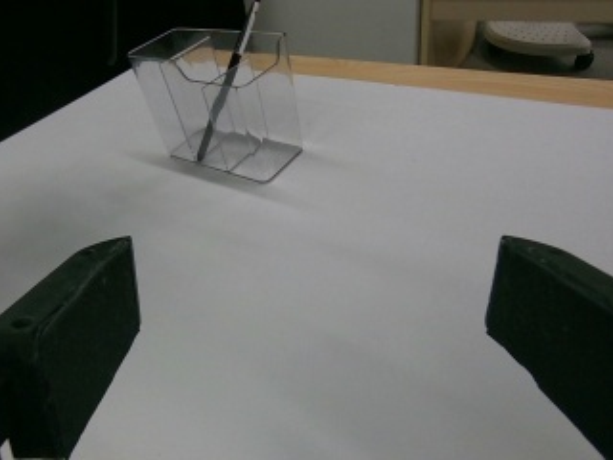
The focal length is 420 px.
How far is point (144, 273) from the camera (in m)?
0.293
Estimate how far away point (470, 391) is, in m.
0.193
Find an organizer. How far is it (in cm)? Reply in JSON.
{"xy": [263, 115], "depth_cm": 31.5}
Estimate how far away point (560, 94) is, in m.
0.398
